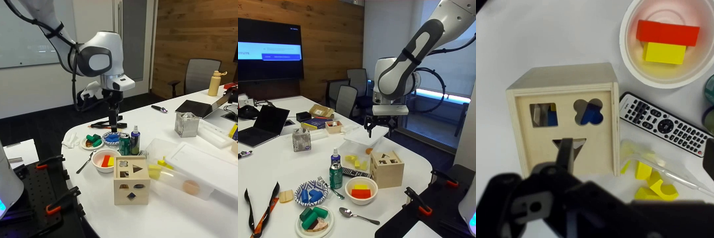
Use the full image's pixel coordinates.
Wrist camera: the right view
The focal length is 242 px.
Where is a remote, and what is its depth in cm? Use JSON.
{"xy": [665, 125], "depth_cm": 46.5}
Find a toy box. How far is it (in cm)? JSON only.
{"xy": [534, 146], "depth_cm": 35.4}
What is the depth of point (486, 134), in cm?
47.8
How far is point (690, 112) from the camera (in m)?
0.476
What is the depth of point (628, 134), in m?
0.485
